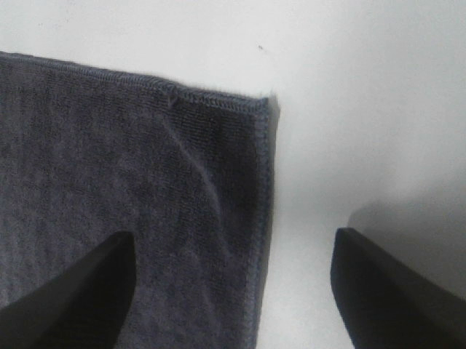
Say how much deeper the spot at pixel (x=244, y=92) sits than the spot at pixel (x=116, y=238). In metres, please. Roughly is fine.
approx. 0.03 meters
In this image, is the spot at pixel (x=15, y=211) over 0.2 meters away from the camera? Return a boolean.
true
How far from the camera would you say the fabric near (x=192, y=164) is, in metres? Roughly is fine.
approx. 0.16 meters
